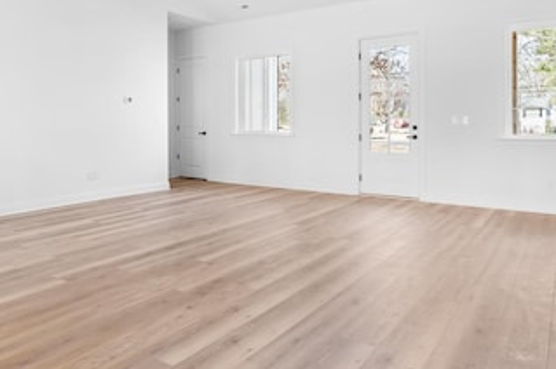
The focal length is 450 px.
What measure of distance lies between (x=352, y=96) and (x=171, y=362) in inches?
216

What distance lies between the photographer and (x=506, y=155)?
18.9ft

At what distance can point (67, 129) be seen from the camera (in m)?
6.15

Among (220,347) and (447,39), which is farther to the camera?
(447,39)

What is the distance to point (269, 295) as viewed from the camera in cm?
301

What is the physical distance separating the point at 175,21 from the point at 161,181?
3.08 m

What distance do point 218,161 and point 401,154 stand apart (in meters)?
3.58

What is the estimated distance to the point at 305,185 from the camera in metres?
7.60

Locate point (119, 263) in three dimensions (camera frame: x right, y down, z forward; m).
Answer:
(-1.26, 0.60, 3.65)

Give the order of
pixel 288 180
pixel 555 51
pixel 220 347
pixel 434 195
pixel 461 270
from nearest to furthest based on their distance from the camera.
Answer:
pixel 220 347
pixel 461 270
pixel 555 51
pixel 434 195
pixel 288 180

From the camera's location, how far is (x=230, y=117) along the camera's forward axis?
8.33 m

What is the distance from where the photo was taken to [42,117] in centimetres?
586

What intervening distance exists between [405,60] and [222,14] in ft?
11.3

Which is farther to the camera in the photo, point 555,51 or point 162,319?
point 555,51

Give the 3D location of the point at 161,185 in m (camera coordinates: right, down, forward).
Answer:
(-1.95, -0.03, 7.53)

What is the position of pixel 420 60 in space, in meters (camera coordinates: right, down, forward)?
(2.04, -1.80, 6.19)

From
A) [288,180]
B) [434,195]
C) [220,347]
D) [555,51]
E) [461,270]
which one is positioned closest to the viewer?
[220,347]

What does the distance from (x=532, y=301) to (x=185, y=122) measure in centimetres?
737

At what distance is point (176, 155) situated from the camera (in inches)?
367

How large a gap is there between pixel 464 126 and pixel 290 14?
345 centimetres

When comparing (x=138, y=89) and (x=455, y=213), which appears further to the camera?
(x=138, y=89)

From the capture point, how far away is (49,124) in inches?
234

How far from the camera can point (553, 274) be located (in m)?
3.44
